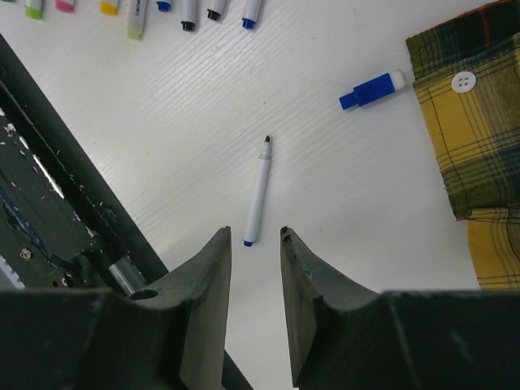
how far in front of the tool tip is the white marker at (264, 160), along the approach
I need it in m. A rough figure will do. 0.09
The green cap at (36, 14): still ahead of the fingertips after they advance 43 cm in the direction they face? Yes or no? No.
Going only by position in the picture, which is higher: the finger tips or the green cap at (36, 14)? The green cap at (36, 14).
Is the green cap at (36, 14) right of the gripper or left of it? left
